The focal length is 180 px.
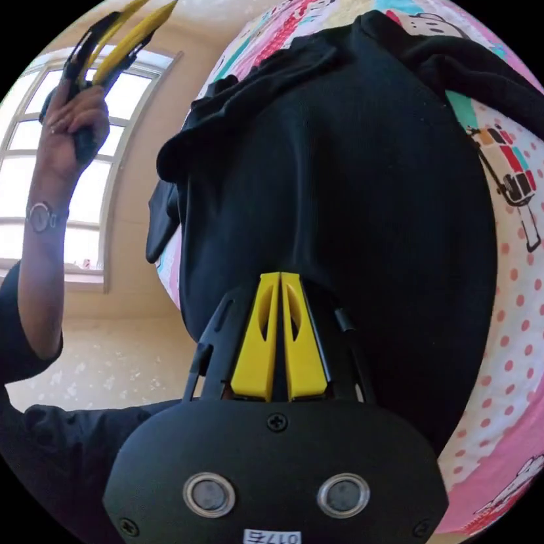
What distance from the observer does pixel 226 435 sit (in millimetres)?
39

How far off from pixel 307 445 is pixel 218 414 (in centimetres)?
2.8

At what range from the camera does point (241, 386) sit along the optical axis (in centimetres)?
5.9

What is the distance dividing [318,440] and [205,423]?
3.3 cm

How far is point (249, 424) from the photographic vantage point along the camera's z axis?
4.2 cm

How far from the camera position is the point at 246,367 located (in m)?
0.066

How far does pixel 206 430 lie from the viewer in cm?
3.9

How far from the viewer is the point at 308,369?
0.065m

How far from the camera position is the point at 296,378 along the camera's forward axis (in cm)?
6.2

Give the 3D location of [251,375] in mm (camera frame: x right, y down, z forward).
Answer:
(-8, 39, 63)

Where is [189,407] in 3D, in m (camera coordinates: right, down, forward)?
(-0.026, 0.042, 0.045)

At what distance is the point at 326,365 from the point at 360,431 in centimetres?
3.0

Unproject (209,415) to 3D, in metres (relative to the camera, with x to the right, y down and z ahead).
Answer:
(-0.019, 0.043, 0.043)

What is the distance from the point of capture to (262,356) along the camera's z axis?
0.227 ft

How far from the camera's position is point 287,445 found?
1.44 inches
